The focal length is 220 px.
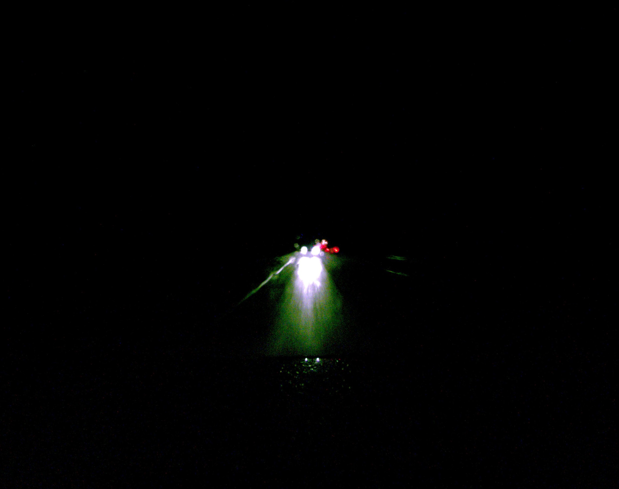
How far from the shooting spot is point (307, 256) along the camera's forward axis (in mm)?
31240

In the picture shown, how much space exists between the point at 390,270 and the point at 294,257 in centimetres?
1390

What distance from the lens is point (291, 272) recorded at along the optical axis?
1321 cm

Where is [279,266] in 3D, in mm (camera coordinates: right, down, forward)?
(-2159, 1346, 14792)

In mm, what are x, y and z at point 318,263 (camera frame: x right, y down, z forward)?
(722, 1452, 19322)

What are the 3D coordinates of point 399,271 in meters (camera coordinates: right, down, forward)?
(5.55, 1.54, 13.62)

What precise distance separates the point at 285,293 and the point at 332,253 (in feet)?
90.0

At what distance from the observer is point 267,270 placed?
1240 centimetres

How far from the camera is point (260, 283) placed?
29.0ft

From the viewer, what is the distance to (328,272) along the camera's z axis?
42.0 feet

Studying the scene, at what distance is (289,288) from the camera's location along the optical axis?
844 centimetres

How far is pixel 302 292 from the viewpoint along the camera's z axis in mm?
7813

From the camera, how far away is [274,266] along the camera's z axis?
1471 cm

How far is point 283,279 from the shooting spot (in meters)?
10.4
